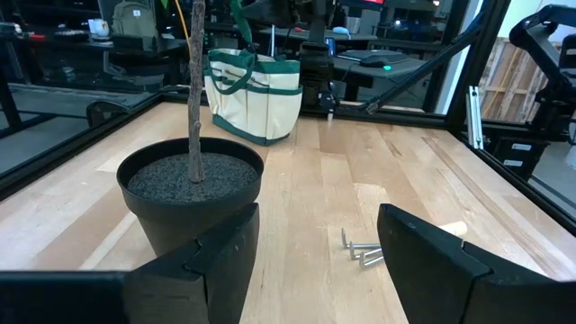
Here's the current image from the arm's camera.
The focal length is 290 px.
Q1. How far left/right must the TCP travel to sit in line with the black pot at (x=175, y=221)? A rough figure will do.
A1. Should be 98 mm left.

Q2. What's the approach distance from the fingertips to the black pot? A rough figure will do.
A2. 94 mm more.

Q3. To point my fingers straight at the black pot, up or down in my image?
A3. The answer is down.

